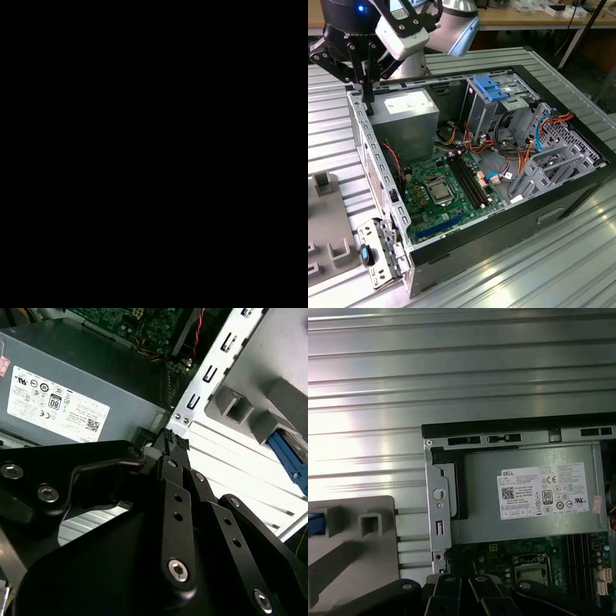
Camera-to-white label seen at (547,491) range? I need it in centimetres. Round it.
Around 22 centimetres
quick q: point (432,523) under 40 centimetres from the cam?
Yes
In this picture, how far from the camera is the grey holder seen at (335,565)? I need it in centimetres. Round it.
Around 29 centimetres
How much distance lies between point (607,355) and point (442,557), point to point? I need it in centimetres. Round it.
Around 40 centimetres
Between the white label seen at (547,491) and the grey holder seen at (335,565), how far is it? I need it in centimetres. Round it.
Around 25 centimetres
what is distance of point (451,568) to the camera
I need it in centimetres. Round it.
Around 14 centimetres
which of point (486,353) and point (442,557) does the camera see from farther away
Point (486,353)
